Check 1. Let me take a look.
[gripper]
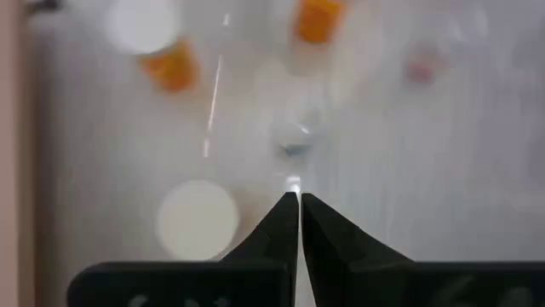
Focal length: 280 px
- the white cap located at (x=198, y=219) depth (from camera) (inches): 6.1
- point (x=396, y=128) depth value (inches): 9.6
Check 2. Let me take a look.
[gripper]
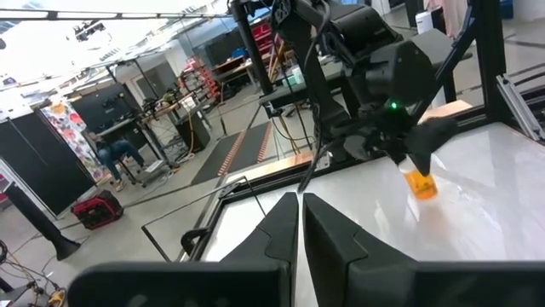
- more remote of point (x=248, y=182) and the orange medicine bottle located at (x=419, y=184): point (x=248, y=182)
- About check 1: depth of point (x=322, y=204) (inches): 3.7
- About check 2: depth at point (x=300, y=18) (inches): 22.4
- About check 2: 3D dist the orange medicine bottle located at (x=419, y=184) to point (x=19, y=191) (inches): 148.8
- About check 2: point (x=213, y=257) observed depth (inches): 24.4
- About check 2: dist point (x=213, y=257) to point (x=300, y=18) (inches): 21.6
